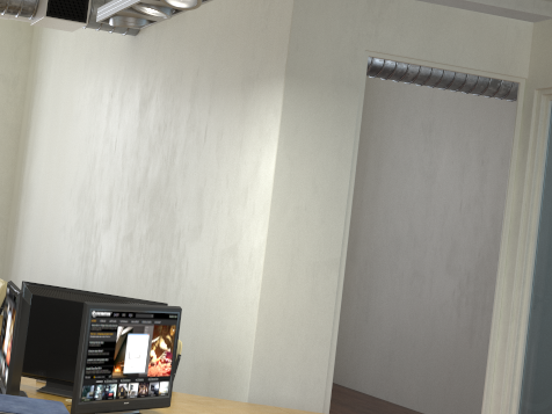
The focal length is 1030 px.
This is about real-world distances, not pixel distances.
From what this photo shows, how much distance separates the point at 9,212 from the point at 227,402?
7.62m

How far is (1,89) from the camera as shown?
42.3 feet

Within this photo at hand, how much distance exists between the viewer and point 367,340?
14.3 m

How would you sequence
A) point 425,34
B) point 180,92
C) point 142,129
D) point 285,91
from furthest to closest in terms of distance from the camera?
1. point 142,129
2. point 180,92
3. point 425,34
4. point 285,91

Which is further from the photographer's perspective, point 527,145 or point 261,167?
point 527,145

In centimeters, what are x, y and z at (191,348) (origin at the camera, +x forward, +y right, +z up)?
(765, -60, -103)

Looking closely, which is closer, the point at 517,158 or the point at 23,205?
the point at 517,158

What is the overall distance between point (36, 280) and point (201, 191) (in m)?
4.30

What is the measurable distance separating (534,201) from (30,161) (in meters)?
6.58

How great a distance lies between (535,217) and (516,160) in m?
0.41

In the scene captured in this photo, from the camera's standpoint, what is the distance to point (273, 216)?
691cm

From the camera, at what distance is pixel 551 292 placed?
7.47 metres

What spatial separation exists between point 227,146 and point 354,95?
37.6 inches

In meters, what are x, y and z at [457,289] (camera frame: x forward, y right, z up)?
(12.87, 1.96, -0.93)

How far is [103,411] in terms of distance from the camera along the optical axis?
15.6ft

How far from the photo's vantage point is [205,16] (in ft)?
26.8

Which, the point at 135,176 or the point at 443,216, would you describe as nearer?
the point at 135,176

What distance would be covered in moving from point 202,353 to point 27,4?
3580 mm

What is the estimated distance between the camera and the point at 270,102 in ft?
23.2

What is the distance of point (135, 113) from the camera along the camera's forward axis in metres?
9.31

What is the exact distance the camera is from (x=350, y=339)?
47.9 feet

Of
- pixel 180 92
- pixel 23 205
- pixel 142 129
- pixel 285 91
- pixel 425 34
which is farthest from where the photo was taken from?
pixel 23 205

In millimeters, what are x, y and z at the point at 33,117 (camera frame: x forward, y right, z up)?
(12545, -2929, 1106)
